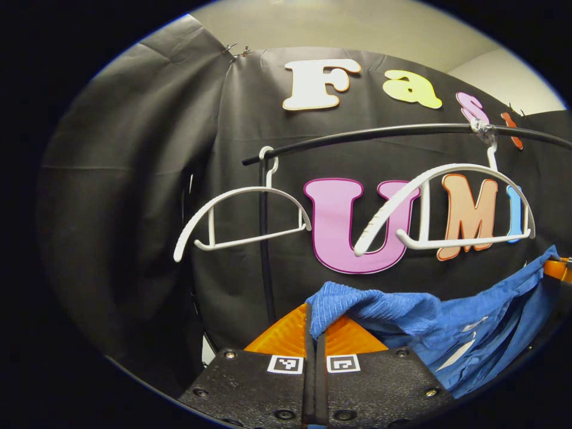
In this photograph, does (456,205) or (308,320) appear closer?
(308,320)

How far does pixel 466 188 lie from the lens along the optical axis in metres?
0.368

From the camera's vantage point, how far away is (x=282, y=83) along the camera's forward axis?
0.493 meters

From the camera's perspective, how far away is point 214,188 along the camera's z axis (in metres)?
0.491

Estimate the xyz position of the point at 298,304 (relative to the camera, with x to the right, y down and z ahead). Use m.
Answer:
(0.027, 0.289, 0.487)

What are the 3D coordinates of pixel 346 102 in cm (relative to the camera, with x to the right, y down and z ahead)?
(16.4, -38.3, 45.4)

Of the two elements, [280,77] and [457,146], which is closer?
[457,146]

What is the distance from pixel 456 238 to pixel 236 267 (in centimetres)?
65.4

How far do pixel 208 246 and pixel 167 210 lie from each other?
0.825ft

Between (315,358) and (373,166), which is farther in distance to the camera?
(373,166)

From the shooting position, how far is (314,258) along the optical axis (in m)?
0.479

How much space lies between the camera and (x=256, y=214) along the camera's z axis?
0.499 m

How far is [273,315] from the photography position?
33.8 cm

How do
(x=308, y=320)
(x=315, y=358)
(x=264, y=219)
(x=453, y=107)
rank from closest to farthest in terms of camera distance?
1. (x=315, y=358)
2. (x=308, y=320)
3. (x=264, y=219)
4. (x=453, y=107)

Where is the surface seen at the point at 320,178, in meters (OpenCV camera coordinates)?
(0.087, -0.105, 0.471)

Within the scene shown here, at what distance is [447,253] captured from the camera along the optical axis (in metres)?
0.397

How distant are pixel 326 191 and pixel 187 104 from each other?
0.491 metres

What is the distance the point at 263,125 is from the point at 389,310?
22.11 inches

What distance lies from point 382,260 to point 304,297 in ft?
0.802

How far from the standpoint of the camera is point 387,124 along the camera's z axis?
434mm

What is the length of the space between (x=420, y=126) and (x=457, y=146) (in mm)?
442

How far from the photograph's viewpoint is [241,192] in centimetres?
27.1

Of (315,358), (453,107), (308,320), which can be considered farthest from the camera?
(453,107)
